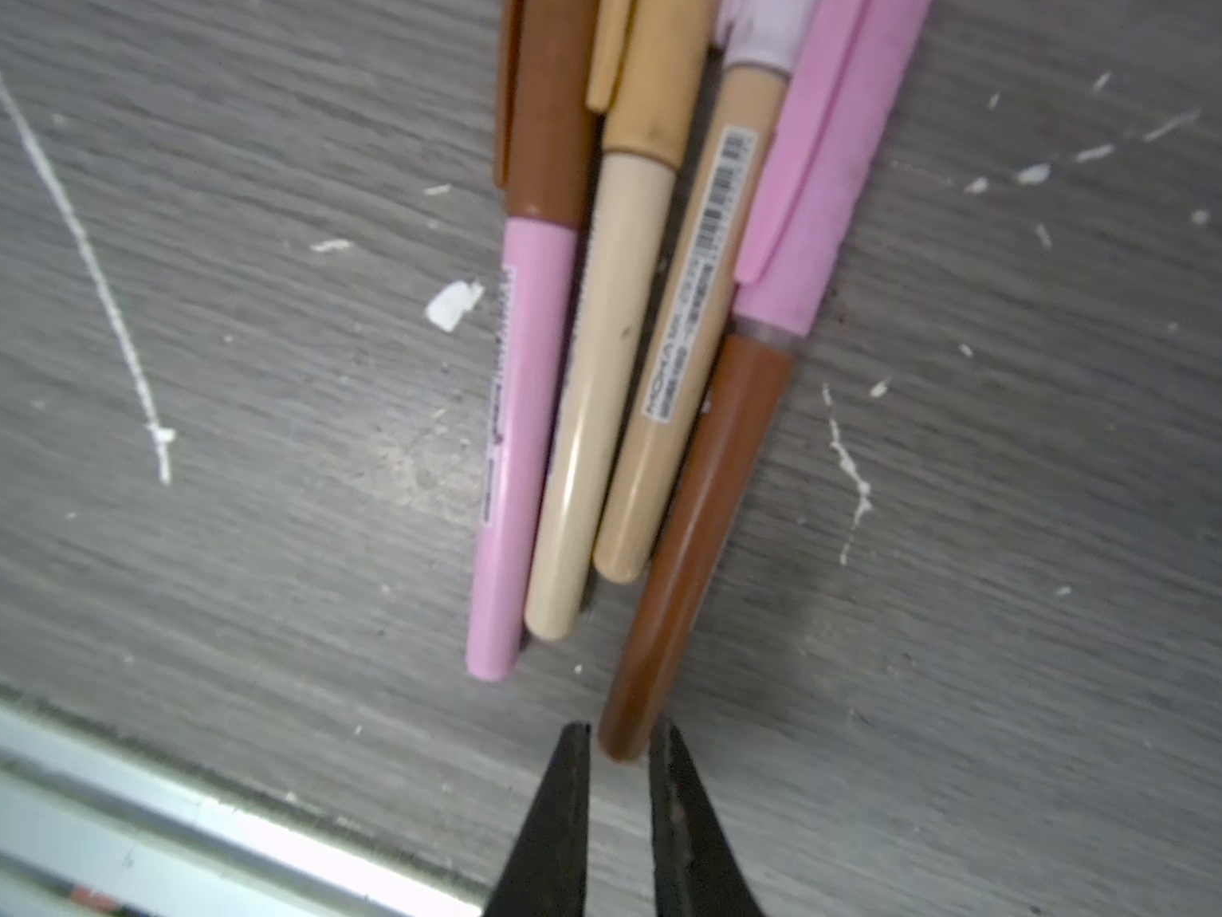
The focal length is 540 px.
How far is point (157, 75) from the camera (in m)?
0.098
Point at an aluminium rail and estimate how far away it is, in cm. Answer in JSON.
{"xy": [140, 822], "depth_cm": 13.2}
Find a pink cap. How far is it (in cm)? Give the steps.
Location: (827, 151)
Endpoints: (780, 116), (874, 150)
Apparent size = √((874 − 780)² + (150 − 116)²) = 100 px
True size ≈ 1.5 cm
Depth = focal length × true size / apparent size = 540 × 1.5 / 100 = 8.1 cm
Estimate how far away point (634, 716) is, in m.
0.101
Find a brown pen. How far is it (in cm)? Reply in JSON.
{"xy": [688, 541], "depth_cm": 9.4}
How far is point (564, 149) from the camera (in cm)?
8.2
